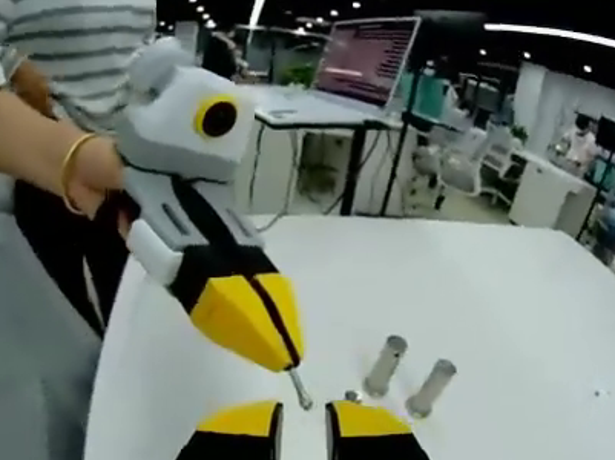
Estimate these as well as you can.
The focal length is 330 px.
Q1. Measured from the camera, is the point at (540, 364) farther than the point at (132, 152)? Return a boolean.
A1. True

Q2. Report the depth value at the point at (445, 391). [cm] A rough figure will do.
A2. 28

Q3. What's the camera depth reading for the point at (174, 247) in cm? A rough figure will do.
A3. 14

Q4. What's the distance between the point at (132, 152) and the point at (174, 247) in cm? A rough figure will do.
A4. 6

